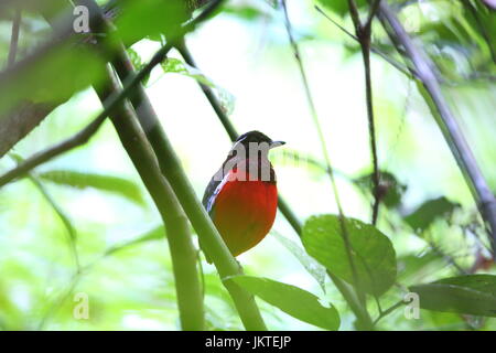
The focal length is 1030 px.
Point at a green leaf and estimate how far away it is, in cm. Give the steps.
Pixel: (291, 300)
Edge pixels: (229, 277), (338, 322)
Apparent size = sqrt((338 - 229)^2 + (322 - 277)^2) = 118 px
Physical size: about 12.0 cm
Depth = focal length * physical size / apparent size = 1030 * 12.0 / 118 = 104.7 cm
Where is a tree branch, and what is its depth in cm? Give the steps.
Pixel: (164, 209)
Edge pixels: (109, 70), (202, 328)
Apparent size = sqrt((202 - 109)^2 + (328 - 70)^2) = 274 px
Physical size: about 32.6 cm
Depth = focal length * physical size / apparent size = 1030 * 32.6 / 274 = 122.5 cm
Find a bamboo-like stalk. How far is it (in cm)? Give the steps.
Pixel: (194, 206)
Edge pixels: (119, 63), (258, 328)
Apparent size = sqrt((258 - 119)^2 + (328 - 63)^2) = 299 px
Physical size: about 31.6 cm
Depth = focal length * physical size / apparent size = 1030 * 31.6 / 299 = 108.9 cm
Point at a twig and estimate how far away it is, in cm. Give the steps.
Pixel: (280, 202)
Edge pixels: (176, 45), (368, 325)
Apparent size = sqrt((368 - 176)^2 + (325 - 45)^2) = 340 px
Physical size: about 45.3 cm
Depth = focal length * physical size / apparent size = 1030 * 45.3 / 340 = 137.2 cm
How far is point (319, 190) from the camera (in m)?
1.71
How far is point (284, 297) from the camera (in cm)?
104.4
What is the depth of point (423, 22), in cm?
158.2
